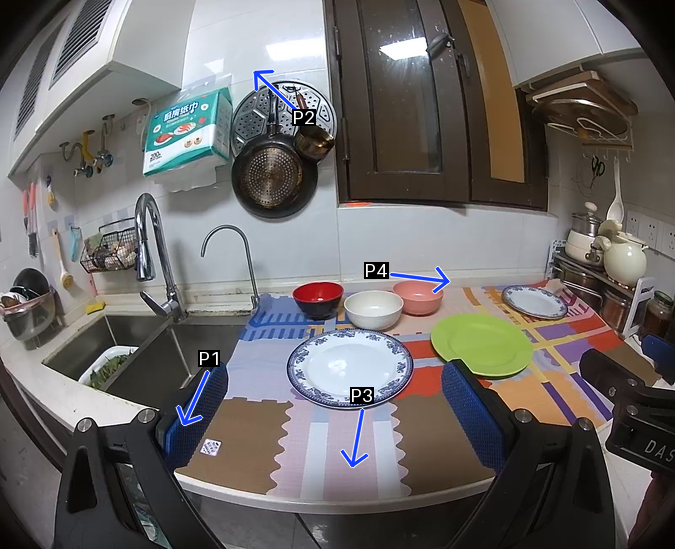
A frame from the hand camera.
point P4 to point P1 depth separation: 25 in
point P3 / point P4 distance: 23 in
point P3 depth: 10 in
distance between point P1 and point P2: 31 in
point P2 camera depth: 20 in
